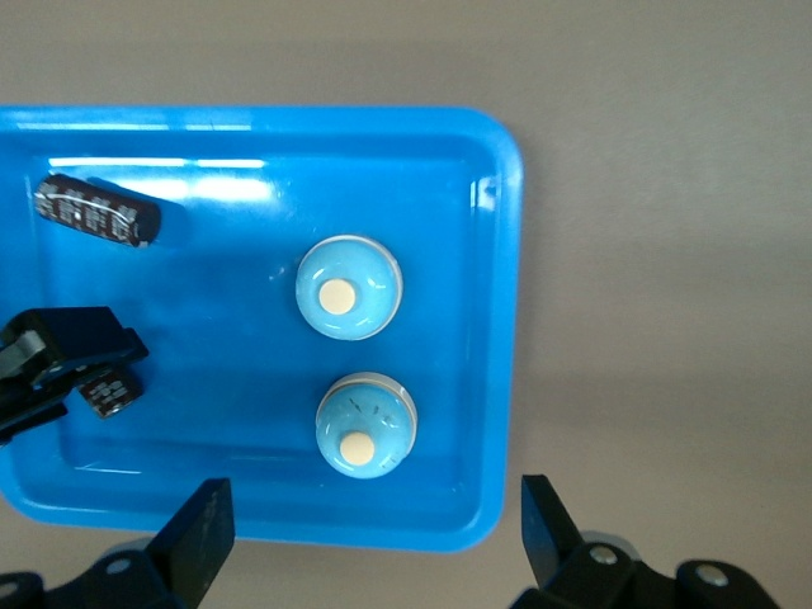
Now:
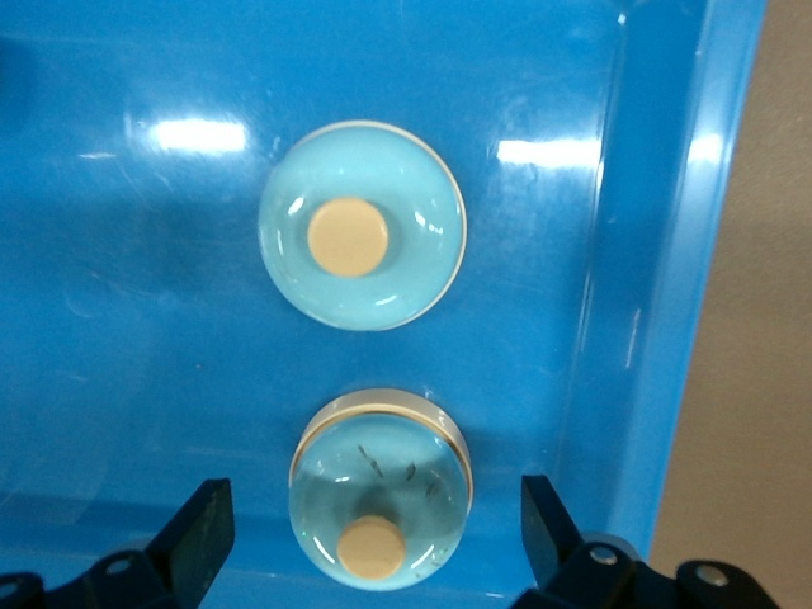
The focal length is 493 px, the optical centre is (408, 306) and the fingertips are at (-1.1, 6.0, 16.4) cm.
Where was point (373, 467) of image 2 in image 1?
[357, 408]
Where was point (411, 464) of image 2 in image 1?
[376, 406]
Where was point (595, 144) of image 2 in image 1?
[464, 234]
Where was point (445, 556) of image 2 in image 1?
[399, 456]
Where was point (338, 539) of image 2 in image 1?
[340, 444]
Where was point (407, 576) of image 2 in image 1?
[378, 467]
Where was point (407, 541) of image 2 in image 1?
[376, 445]
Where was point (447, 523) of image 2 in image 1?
[397, 436]
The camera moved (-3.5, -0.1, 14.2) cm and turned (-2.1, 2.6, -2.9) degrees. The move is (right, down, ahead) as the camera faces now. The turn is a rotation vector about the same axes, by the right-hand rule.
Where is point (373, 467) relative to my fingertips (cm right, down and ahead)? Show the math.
In image 1: (357, 408)
Lens distortion: small
Without the rotation = (357, 408) rotated by (2.1, -2.6, 2.9) degrees = (330, 387)
Shift in y = 387 - 467 = -80 px
Pixels from centre = 387 - 306 = 81 px
Depth = (focal length · move down - pixels from centre · move ahead) / shift = (493 · (-0.1) - 81 · 14.2) / (-80) = (-49.3 - 1150.2) / (-80) = -1199.5 / (-80) = 15.0 cm
Right of the camera = (x - centre x) · depth / focal length = (373 - 408) · 15.0 / 493 = -1.1 cm
Down from the camera = (y - centre y) · depth / focal length = (467 - 306) · 15.0 / 493 = 4.9 cm
From the fingertips = (right, down, depth) - fingertips = (-1.1, 4.9, 15.0) - (-1.1, 6.0, 16.4) = (0.0, -1.1, -1.4) cm
Between the fingers? maybe
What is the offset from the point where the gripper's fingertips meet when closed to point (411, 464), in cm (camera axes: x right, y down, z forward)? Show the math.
In image 1: (376, 406)
Lens distortion: small
Without the rotation = (376, 406) rotated by (2.1, -2.6, 2.9) degrees = (349, 385)
Shift in y = 385 - 464 = -79 px
Pixels from centre = 385 - 306 = 79 px
Depth = (focal length · move down - pixels from centre · move ahead) / shift = (493 · (-0.1) - 79 · 14.2) / (-79) = (-49.3 - 1121.8) / (-79) = -1171.1 / (-79) = 14.8 cm
Right of the camera = (x - centre x) · depth / focal length = (411 - 408) · 14.8 / 493 = 0.1 cm
Down from the camera = (y - centre y) · depth / focal length = (464 - 306) · 14.8 / 493 = 4.7 cm
From the fingertips = (right, down, depth) - fingertips = (0.1, 4.7, 14.8) - (-1.1, 6.0, 16.4) = (1.2, -1.3, -1.6) cm
Between the fingers? maybe
